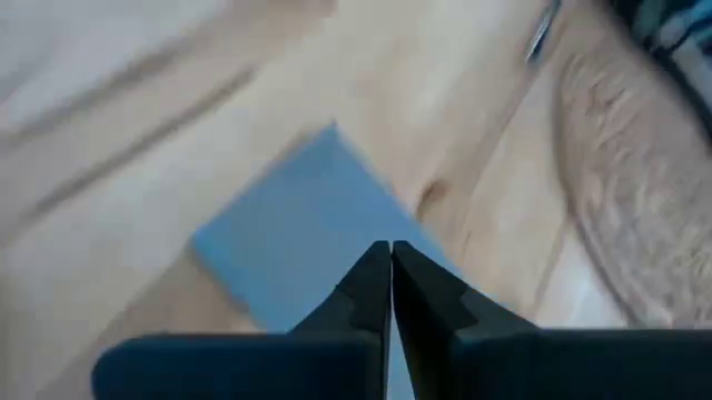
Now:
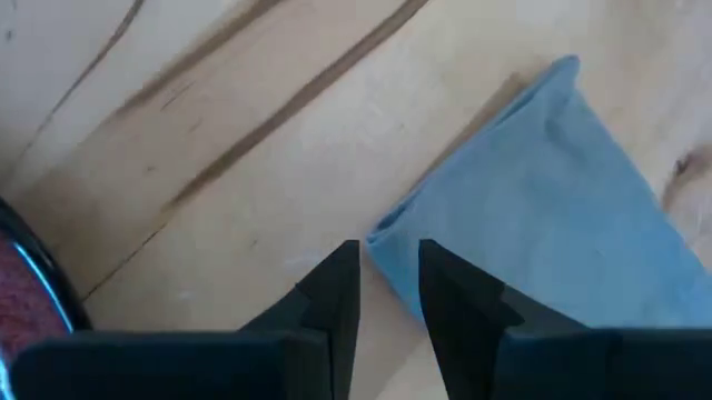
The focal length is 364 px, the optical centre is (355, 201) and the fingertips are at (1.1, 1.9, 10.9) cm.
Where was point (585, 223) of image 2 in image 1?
[363, 227]
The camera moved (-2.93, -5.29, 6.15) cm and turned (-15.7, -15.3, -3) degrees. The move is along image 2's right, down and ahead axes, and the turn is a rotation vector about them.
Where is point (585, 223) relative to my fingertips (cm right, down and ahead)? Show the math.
In image 1: (363, 227)
Lens distortion: small
Corrected for the turn = (363, 227) rotated by (15.7, 15.3, 3) degrees = (466, 128)
Parallax in x = 466 - 585 = -119 px
Pixels from centre = 466 - 355 = 111 px
Depth = (focal length * move right - pixels from centre * move ahead) / parallax = (364 * (-2.93) - 111 * 6.15) / (-119) = (-1066.52 - 682.65) / (-119) = -1749.17 / (-119) = 14.7 cm
Right of the camera = (x - centre x) * depth / focal length = (585 - 355) * 14.7 / 364 = 9.3 cm
Down from the camera = (y - centre y) * depth / focal length = (223 - 201) * 14.7 / 364 = 0.9 cm
From the fingertips = (right, down, depth) - fingertips = (9.3, 0.9, 14.7) - (1.1, 1.9, 10.9) = (8.2, -1.0, 3.8) cm
Would closing now pinch that exact spot? no
